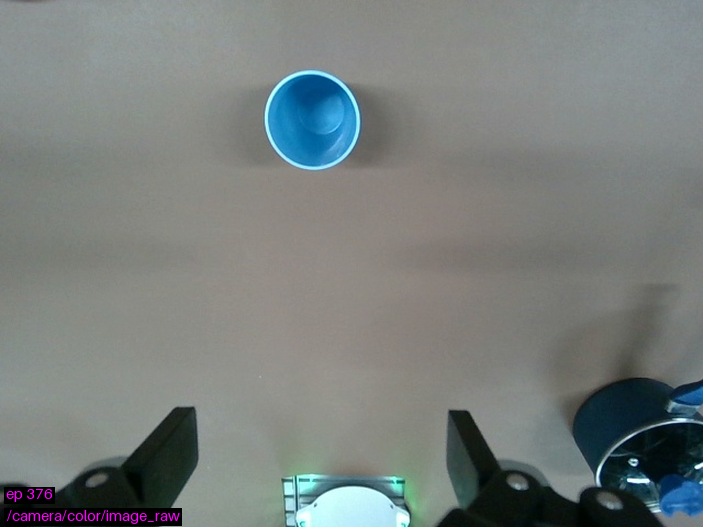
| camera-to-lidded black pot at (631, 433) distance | 519mm |
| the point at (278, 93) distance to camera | 354mm |
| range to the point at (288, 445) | 649mm |
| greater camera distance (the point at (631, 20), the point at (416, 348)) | the point at (416, 348) |
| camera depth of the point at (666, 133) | 452mm |
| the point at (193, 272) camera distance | 522mm |
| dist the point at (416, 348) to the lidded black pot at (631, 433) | 280mm |
